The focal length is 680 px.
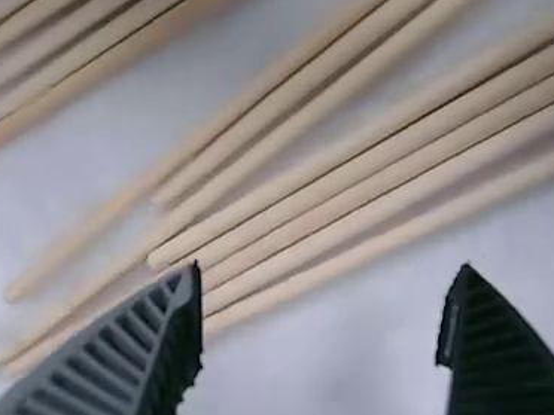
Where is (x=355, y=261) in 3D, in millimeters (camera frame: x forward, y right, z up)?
(171, 19, -13)

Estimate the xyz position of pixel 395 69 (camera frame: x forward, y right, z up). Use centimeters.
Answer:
(15.3, 2.7, 3.1)

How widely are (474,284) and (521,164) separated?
0.159ft

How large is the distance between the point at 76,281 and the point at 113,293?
0.038 feet

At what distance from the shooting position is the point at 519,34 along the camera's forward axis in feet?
0.483

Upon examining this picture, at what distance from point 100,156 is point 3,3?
46mm

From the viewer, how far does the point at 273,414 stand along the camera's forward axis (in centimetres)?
18.9

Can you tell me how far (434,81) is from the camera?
153 millimetres

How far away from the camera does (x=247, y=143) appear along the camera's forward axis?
0.540 feet

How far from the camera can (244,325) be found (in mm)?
182

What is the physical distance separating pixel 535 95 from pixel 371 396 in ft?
0.281

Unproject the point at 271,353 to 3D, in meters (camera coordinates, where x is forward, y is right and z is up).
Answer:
(0.183, -0.002, -0.039)

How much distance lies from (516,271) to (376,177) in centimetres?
3.9

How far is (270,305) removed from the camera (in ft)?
0.587

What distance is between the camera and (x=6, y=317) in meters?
0.198

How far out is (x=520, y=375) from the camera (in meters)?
0.100

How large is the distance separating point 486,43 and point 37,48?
0.353 feet

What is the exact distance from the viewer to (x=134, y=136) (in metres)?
0.170
